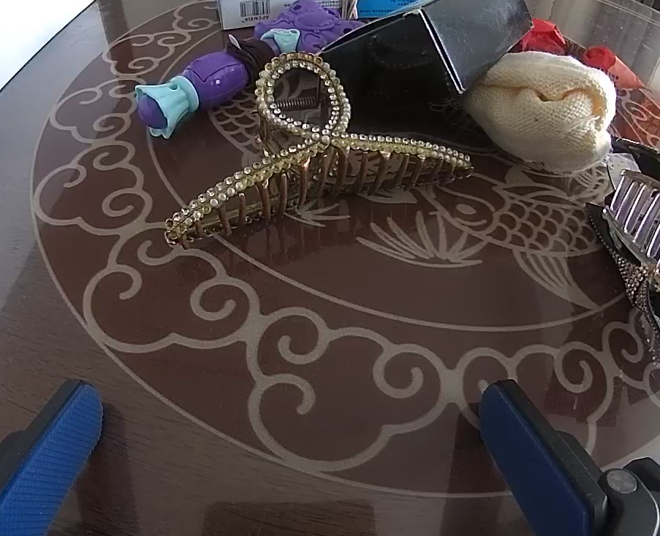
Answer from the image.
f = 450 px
the spot at pixel [248, 256] depth from viewpoint: 13.4 cm
nearer item, the spot at pixel [532, 489] vs the spot at pixel [448, 250]: the spot at pixel [532, 489]
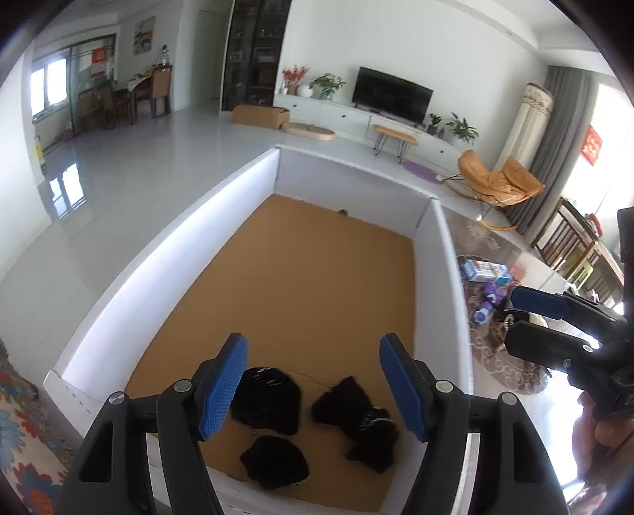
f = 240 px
the spot at pixel [486, 130] depth from viewpoint: 188.7 cm
nearer item, the spot at pixel [235, 75] vs the spot at pixel [466, 99]: the spot at pixel [466, 99]
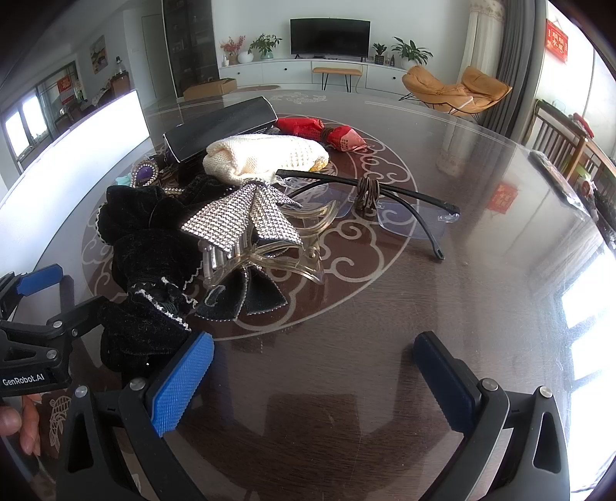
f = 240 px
the spot at pixel [459, 197] depth from viewpoint: 19.2 cm
nearer item, the spot at pixel [398, 241] vs the spot at pixel [269, 95]: the spot at pixel [398, 241]
